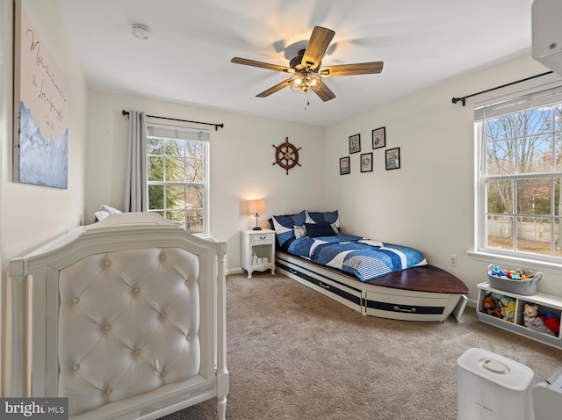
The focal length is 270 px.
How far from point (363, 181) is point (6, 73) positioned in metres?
4.00

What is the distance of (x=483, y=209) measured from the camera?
9.39 feet

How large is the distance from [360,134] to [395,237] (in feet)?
5.62

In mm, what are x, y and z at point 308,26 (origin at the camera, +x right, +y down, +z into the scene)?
(213, -1410, 2043)

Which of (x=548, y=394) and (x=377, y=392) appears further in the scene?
(x=377, y=392)

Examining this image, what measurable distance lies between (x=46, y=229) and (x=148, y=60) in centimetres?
185

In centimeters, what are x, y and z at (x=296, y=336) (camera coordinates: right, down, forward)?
(13, 108, 225)

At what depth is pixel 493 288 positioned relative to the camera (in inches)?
96.7

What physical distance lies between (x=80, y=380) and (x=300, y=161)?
4256 mm

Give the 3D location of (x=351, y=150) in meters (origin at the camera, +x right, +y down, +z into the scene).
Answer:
(1.18, -0.99, 4.43)

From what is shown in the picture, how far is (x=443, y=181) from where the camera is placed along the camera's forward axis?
3150 mm

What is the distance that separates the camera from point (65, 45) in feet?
6.76

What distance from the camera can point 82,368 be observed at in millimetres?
1003

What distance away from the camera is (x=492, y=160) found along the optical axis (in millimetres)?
2809

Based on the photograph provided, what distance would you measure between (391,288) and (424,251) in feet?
3.76

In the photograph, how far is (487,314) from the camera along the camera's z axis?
2471 mm

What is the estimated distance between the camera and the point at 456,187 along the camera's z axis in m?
3.03

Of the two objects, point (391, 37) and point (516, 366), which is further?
point (391, 37)

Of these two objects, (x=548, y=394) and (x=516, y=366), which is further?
(x=516, y=366)

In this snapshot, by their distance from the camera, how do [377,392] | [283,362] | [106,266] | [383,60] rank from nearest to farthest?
[106,266] < [377,392] < [283,362] < [383,60]

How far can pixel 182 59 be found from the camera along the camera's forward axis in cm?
254

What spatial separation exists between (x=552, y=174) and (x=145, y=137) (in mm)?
4388

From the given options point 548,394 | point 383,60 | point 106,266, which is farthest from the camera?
point 383,60
